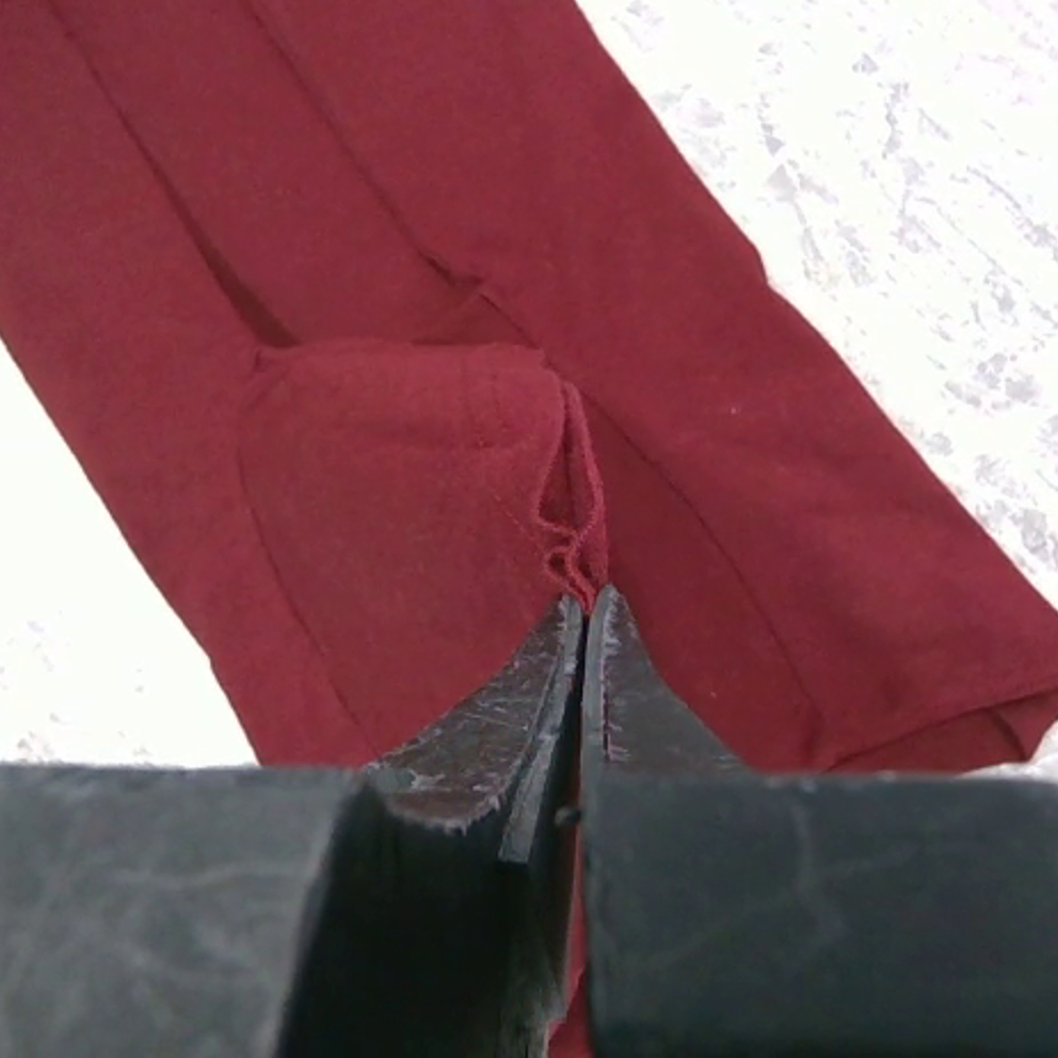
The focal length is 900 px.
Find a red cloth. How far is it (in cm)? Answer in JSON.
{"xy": [353, 268], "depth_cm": 35.1}
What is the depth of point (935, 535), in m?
0.342
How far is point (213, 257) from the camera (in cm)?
34.9
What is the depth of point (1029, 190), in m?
0.379
